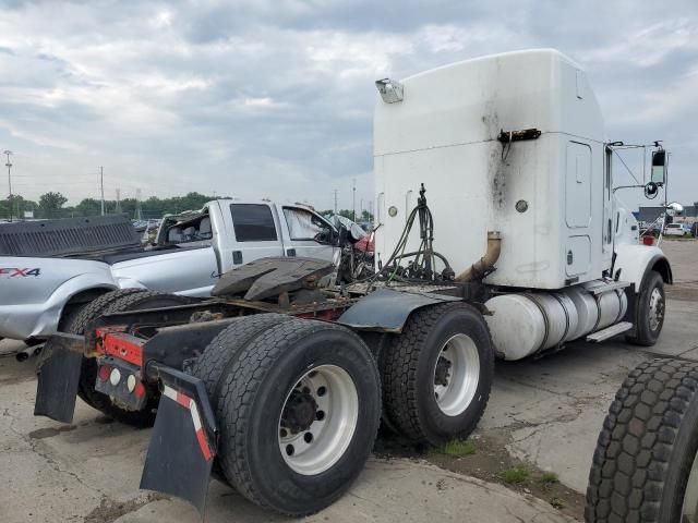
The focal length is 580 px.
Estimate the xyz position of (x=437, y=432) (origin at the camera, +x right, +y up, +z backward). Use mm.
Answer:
(620, -1190, -4055)

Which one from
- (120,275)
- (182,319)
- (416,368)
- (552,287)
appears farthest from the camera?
(120,275)

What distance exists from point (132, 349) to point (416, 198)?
12.3ft

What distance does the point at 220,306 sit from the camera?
16.4 ft

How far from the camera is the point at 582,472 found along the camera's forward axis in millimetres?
3814

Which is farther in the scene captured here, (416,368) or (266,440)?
(416,368)

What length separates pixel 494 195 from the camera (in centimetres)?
582

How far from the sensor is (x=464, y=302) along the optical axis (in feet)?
14.9

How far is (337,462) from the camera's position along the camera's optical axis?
3346 mm

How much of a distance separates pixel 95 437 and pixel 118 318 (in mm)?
1033

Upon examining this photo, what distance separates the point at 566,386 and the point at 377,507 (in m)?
3.21

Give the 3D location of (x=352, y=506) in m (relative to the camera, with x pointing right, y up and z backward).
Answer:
(0.02, -1.39, -3.31)

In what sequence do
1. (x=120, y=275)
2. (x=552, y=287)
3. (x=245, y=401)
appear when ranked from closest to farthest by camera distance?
(x=245, y=401) < (x=552, y=287) < (x=120, y=275)

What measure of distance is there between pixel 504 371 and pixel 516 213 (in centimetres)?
180

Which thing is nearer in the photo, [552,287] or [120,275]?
[552,287]

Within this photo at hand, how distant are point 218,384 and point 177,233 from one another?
5829 millimetres

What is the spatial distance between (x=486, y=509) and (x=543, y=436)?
1362 mm

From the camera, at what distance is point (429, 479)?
12.0ft

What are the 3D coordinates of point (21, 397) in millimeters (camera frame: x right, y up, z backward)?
(-3163, -1310, -5613)

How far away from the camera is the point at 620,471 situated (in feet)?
7.81

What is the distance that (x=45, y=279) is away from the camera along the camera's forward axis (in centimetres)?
609

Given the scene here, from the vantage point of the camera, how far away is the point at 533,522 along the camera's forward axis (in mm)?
3127

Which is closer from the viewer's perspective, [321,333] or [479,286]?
[321,333]
